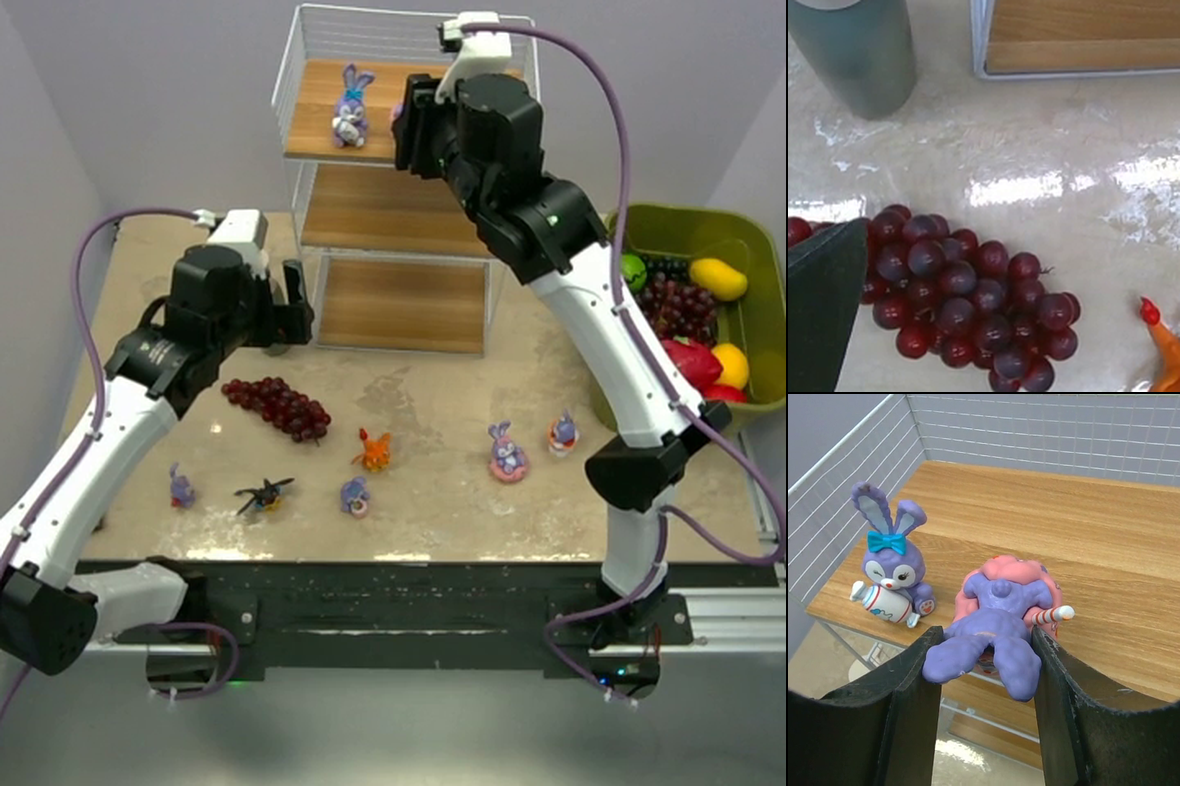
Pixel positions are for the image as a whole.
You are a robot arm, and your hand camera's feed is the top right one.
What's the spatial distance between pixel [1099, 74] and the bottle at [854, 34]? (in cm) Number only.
19.1
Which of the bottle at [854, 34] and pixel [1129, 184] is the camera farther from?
pixel [1129, 184]
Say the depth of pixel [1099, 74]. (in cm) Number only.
41.4
